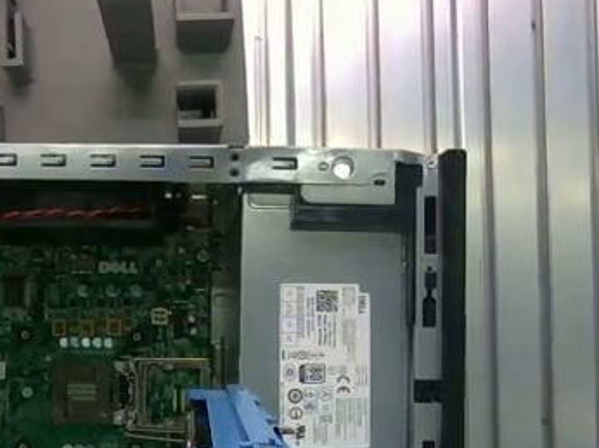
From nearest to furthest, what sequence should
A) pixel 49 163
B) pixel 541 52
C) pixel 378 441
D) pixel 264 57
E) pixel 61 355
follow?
1. pixel 49 163
2. pixel 378 441
3. pixel 61 355
4. pixel 264 57
5. pixel 541 52

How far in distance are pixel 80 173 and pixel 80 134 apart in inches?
7.11

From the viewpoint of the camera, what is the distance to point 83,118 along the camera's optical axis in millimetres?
468

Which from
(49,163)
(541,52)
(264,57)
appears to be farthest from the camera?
(541,52)

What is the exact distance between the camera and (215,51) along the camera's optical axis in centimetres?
48.9

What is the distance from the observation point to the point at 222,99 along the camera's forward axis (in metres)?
0.488

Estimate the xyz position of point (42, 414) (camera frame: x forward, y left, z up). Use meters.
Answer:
(0.427, 0.169, -0.125)

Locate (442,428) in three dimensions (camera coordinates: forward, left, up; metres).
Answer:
(0.317, -0.065, -0.093)

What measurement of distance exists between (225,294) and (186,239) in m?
0.046

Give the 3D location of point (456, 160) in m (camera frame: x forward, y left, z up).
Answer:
(0.330, -0.070, 0.028)

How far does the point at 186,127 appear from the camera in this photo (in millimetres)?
444

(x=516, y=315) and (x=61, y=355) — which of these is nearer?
(x=61, y=355)

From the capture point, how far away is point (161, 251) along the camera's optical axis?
0.454 meters

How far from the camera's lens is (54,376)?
0.431 m

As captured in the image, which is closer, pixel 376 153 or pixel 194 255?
pixel 376 153

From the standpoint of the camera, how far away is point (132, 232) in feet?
1.143

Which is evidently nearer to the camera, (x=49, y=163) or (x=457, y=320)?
(x=49, y=163)

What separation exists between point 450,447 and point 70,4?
14.85 inches

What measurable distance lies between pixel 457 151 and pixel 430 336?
0.085 m

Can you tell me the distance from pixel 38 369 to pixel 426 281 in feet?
0.858

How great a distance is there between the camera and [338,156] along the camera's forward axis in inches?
12.69

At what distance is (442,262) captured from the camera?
32.6cm

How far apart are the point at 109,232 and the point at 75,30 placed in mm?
195
